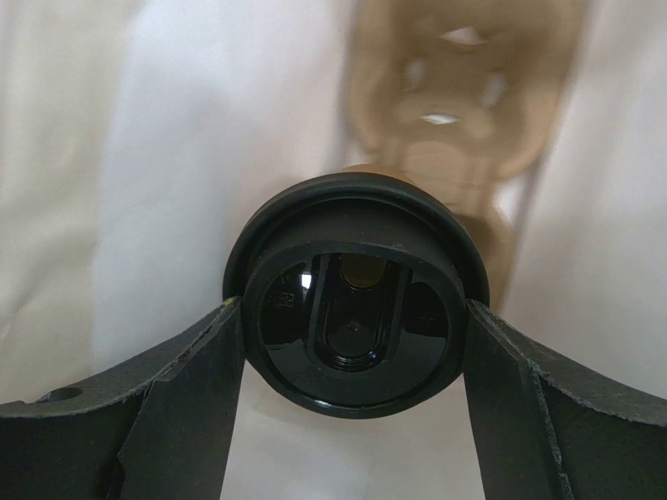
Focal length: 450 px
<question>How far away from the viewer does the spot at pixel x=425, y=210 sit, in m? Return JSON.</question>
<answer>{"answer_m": 0.132}</answer>
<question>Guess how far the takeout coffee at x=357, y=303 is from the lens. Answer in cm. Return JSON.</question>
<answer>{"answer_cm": 13.8}</answer>
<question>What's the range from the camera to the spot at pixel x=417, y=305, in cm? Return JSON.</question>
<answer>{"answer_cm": 13.2}</answer>
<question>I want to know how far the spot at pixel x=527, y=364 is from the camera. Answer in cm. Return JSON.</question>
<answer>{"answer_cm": 8.9}</answer>
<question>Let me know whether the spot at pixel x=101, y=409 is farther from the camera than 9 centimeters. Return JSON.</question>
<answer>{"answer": false}</answer>
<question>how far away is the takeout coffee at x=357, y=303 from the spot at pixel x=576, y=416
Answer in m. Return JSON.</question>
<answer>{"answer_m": 0.078}</answer>
